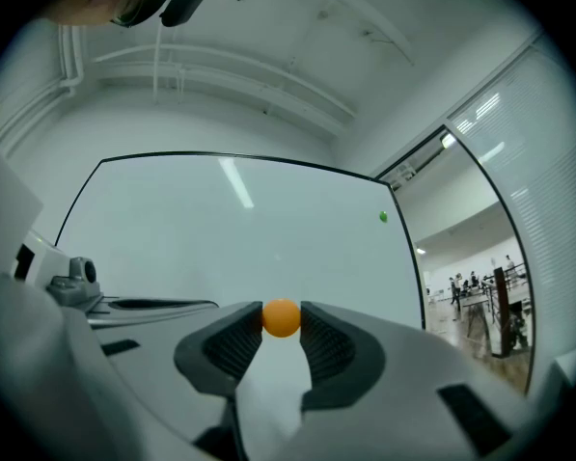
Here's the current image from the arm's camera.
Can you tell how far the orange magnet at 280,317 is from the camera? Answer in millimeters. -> 95 millimeters from the camera.
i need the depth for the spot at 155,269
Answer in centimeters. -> That's 22.5 centimeters.
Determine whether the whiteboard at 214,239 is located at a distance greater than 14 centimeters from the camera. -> yes
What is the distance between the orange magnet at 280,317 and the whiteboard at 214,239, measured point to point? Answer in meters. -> I'd say 0.239 meters.
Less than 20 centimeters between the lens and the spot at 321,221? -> no
